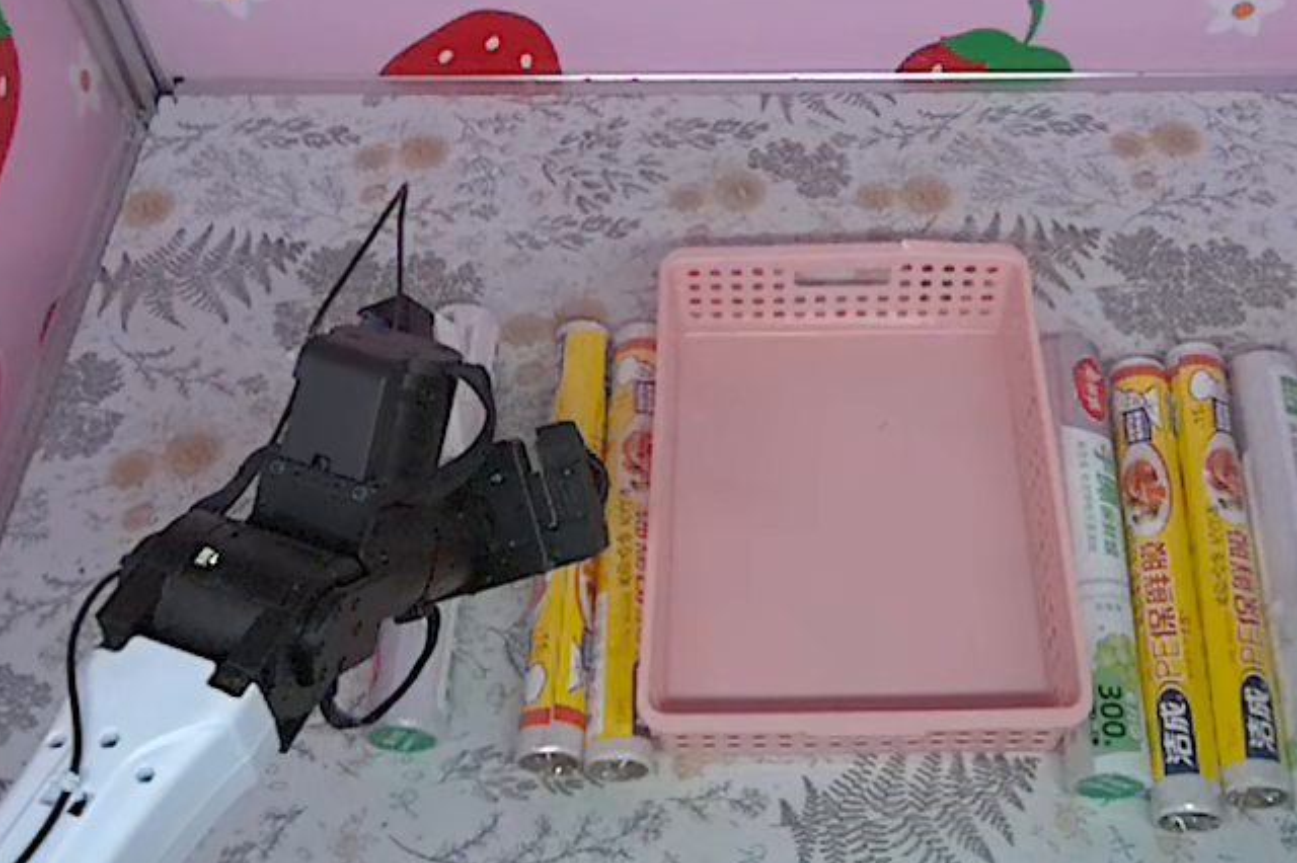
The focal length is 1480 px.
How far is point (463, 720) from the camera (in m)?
0.896
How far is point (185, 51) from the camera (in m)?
1.249
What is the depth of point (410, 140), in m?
1.208
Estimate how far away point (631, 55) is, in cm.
126.4
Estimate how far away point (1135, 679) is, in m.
0.877
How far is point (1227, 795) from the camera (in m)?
0.846
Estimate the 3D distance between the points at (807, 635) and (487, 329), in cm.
31.0
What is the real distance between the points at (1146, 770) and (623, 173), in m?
0.589
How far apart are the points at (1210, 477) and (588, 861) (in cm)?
45.4
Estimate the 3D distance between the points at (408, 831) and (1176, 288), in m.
0.647
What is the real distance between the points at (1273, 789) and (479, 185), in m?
0.708
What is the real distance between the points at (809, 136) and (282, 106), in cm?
43.7
